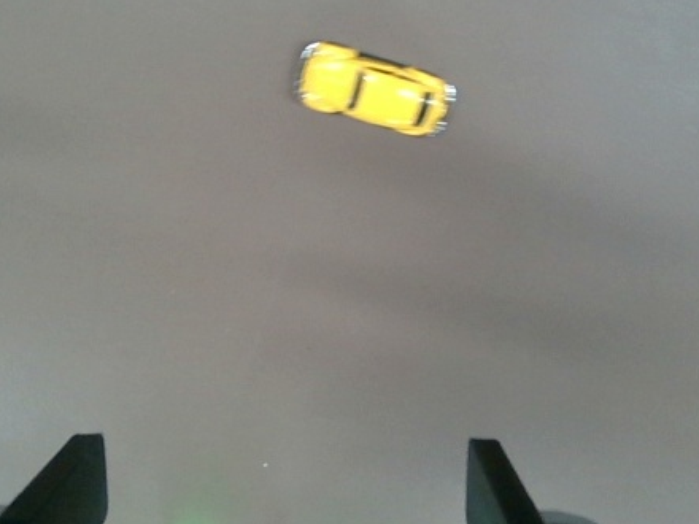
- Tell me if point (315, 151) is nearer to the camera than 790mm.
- Yes.
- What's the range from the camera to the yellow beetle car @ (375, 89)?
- 418mm.
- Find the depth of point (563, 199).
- 495mm.
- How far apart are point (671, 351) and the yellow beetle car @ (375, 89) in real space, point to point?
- 364mm.
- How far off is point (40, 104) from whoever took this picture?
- 444mm.
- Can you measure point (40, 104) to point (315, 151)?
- 208mm.
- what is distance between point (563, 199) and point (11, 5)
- 437mm.
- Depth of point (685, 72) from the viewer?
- 455mm.
